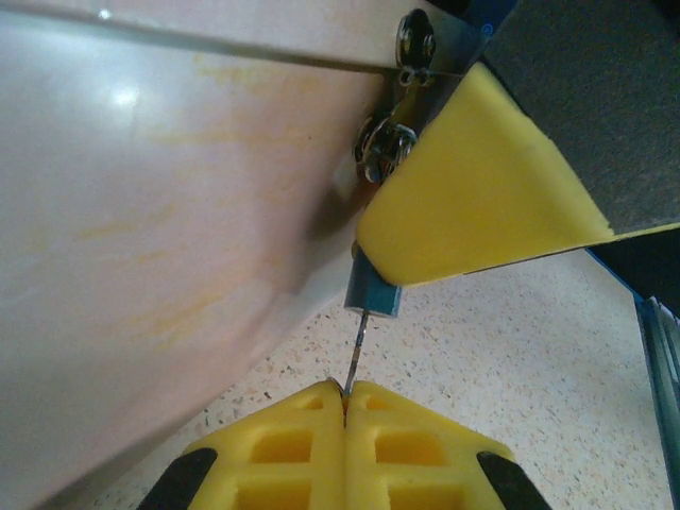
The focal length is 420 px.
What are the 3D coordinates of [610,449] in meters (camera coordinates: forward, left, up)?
(0.280, -0.185, -0.134)

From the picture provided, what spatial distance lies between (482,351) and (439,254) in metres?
0.220

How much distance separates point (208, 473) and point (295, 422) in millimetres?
18

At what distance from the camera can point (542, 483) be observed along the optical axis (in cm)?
22.1

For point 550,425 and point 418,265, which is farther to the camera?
point 550,425

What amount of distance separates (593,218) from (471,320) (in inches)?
9.56

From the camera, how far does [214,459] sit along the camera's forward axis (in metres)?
0.061

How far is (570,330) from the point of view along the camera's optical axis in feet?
1.237

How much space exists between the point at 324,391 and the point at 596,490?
0.249 metres

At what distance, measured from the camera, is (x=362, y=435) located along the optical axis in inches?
2.67

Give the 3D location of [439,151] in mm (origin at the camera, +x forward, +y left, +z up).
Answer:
(73, -18, 18)

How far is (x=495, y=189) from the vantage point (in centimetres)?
6.8

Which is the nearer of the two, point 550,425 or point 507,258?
point 507,258

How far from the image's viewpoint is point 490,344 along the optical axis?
0.943 ft

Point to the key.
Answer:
(361, 335)

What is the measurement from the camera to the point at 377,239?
0.087 m

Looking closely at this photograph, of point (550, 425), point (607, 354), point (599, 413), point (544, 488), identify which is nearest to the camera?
point (544, 488)

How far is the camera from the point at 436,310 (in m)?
0.279
